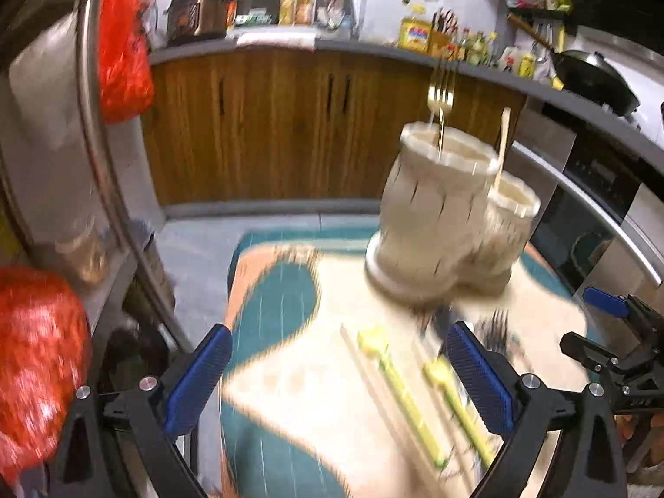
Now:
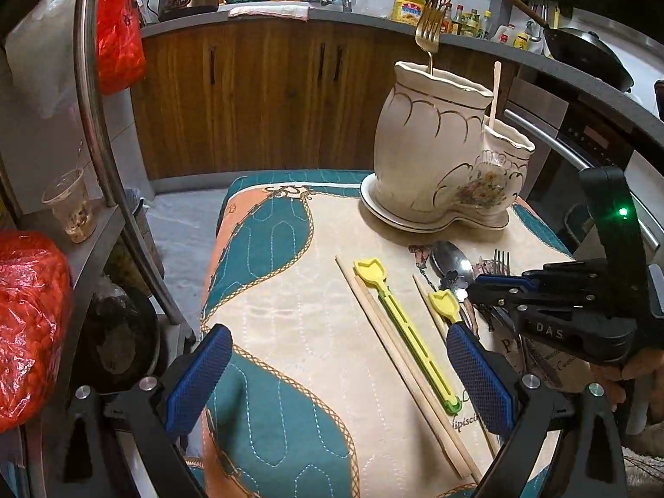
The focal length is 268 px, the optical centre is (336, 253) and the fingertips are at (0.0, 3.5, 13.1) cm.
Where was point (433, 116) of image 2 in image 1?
[438, 196]
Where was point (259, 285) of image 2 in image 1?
[270, 355]
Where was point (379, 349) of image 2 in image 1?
[377, 414]
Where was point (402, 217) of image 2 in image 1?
[405, 283]
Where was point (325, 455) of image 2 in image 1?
out of view
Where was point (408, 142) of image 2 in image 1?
[413, 218]
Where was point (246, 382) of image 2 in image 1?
[261, 440]
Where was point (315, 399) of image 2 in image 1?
[320, 456]
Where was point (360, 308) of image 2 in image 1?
[362, 377]
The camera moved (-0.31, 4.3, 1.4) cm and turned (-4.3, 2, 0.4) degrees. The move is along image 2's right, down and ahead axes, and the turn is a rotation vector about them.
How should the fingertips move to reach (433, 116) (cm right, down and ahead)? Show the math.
Same point in image 1: (438, 196)
Lens distortion: too large to triangulate
Depth ≈ 16.7 cm
Right of the camera ≈ 7.0 cm
Down from the camera ≈ -9.9 cm
From the fingertips = (right, down, depth) - fingertips = (7.0, -9.9, 16.7) - (0.0, 3.5, 13.1) = (7.0, -13.4, 3.6) cm
Is that point where the fingertips would close? no
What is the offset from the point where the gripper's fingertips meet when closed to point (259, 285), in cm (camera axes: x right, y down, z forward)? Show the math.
Same point in image 1: (270, 355)
Lens distortion: too large to triangulate
Depth ≈ 19.0 cm
Right of the camera ≈ -5.7 cm
Down from the camera ≈ 2.4 cm
From the fingertips = (right, down, depth) - fingertips = (-5.7, 2.4, 19.0) - (0.0, 3.5, 13.1) = (-5.7, -1.1, 5.9) cm
Is that point where the fingertips would close? no
